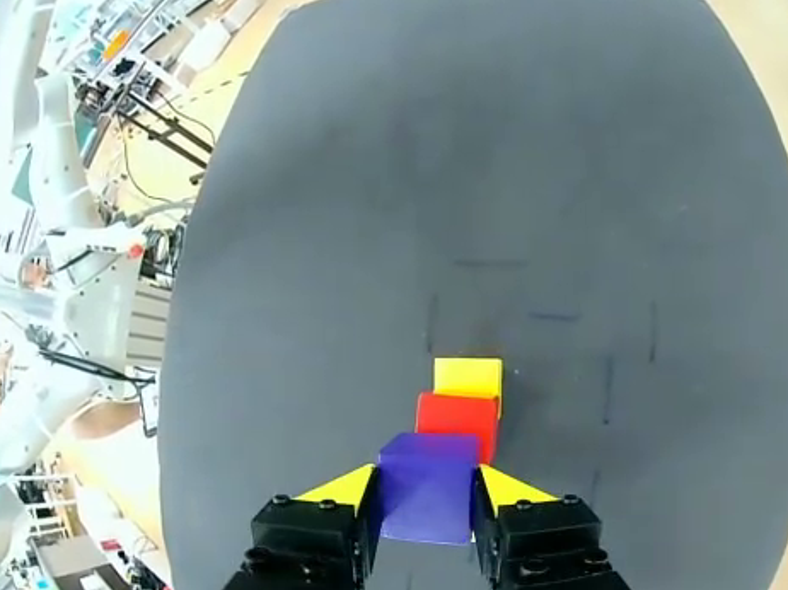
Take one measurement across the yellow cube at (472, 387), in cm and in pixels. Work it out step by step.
Actual size ≈ 3.0 cm
Endpoints: (434, 387), (500, 387)
Apparent size = 500 − 434 = 66 px
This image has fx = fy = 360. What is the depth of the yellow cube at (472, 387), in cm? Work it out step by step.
Distance = focal length × actual size / apparent size = 360 × 3.0 / 66 = 16.4 cm
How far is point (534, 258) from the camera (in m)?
0.251
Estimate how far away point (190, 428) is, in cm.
31.7
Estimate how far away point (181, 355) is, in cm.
33.0
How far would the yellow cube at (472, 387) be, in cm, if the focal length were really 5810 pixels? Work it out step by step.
Distance = focal length × actual size / apparent size = 5810 × 3.0 / 66 = 264.1 cm
